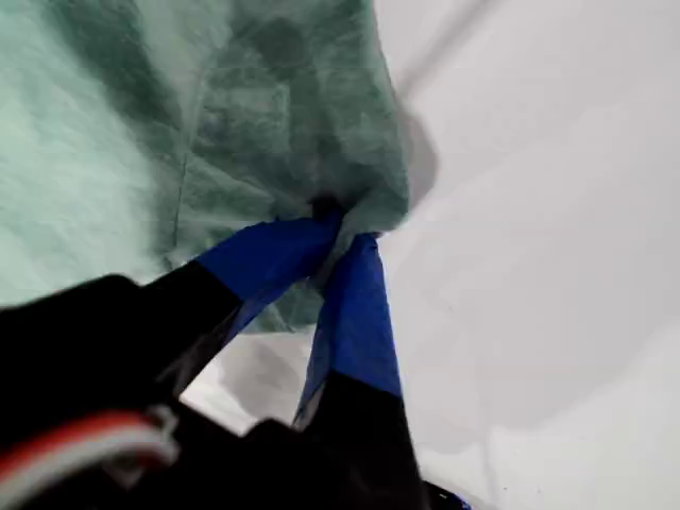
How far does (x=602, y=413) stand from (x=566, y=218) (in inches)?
3.56

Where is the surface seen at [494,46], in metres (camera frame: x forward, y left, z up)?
(0.114, -0.034, 0.046)

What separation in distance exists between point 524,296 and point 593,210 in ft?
0.12

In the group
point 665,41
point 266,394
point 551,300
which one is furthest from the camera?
point 266,394

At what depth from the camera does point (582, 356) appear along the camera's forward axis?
171 mm

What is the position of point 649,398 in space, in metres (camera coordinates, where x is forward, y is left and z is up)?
(0.178, -0.106, -0.049)

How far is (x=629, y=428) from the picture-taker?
0.19 meters

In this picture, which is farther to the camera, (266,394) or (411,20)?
(266,394)

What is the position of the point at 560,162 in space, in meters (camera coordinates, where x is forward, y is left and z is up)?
(0.128, -0.055, 0.023)

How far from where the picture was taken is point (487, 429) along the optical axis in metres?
0.21

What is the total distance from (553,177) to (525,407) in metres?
0.10

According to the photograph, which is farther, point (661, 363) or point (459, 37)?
point (661, 363)

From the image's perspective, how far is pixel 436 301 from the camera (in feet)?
0.56

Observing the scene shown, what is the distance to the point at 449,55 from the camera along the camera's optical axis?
11.8 centimetres

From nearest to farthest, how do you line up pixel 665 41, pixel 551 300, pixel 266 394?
pixel 665 41
pixel 551 300
pixel 266 394

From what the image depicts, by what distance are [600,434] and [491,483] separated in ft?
0.21

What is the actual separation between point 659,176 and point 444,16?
64 mm

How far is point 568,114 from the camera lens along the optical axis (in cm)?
12.0

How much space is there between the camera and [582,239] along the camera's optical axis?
14.1 centimetres

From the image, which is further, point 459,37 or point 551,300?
point 551,300

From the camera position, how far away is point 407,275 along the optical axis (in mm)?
166

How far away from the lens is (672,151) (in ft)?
0.39

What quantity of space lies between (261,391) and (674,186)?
0.751ft
